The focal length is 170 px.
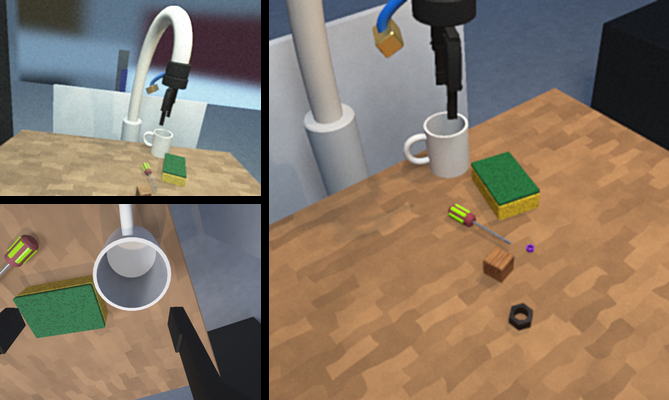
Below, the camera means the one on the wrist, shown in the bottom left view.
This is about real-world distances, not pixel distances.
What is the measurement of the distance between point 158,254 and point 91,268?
0.288 ft

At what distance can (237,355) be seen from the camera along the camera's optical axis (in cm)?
116.7

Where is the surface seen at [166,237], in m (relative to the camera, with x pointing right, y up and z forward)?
(0.043, 0.075, 0.201)

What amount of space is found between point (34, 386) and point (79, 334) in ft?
0.585

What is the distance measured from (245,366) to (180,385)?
1.006 metres

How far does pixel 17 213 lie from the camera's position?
0.188m

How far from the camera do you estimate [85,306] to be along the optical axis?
0.208 meters

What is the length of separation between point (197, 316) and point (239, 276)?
3.815ft

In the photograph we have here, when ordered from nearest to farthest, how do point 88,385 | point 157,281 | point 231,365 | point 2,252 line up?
point 157,281 → point 2,252 → point 88,385 → point 231,365

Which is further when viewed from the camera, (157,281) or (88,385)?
(88,385)

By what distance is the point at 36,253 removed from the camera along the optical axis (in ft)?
0.689

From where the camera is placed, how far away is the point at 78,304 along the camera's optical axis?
8.11 inches

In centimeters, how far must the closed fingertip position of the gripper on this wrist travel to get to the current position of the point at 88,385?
30.1

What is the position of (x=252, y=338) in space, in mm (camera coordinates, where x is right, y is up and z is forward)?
(870, -263, 1218)

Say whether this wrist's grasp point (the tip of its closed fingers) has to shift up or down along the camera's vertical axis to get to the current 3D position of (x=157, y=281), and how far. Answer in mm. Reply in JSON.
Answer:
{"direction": "up", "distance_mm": 28}

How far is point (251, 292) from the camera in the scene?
126.0 centimetres

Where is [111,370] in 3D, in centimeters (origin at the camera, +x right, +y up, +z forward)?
(-3.5, -12.9, 32.1)

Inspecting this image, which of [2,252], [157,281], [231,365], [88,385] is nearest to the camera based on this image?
[157,281]

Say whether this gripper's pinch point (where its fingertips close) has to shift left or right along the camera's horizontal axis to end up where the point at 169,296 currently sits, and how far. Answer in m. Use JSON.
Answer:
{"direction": "right", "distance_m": 0.075}

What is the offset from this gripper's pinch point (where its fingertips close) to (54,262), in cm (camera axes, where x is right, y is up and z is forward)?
(-7.6, 5.9, 11.8)

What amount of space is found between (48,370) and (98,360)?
100mm

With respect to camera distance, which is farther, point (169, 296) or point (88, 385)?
point (88, 385)

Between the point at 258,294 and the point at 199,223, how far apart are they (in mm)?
714

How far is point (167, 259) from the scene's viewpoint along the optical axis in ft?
0.445

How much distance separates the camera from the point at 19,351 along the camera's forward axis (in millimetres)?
295

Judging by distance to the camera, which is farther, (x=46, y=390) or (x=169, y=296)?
(x=46, y=390)

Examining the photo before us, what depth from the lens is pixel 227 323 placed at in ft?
4.609
